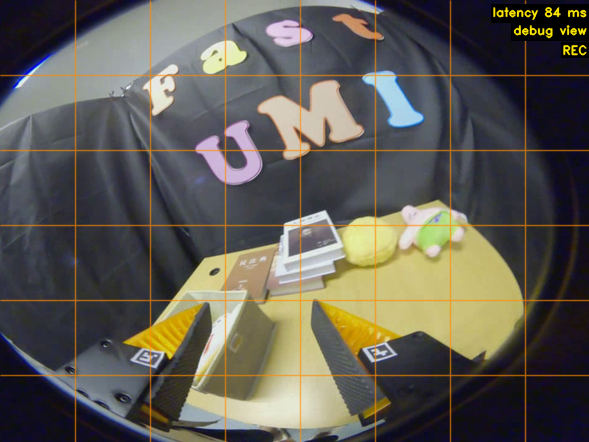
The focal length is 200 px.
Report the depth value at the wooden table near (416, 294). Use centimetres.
38.5 cm
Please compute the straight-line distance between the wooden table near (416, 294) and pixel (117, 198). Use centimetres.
120.5 cm
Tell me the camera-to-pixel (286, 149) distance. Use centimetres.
80.3 cm
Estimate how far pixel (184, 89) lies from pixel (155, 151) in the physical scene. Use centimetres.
43.1 cm
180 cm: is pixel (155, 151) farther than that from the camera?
No
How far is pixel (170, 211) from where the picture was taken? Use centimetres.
96.7 cm
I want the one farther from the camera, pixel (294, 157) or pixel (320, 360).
Pixel (294, 157)
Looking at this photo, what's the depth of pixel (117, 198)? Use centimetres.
67.7 cm
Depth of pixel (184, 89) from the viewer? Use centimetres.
68.6 cm
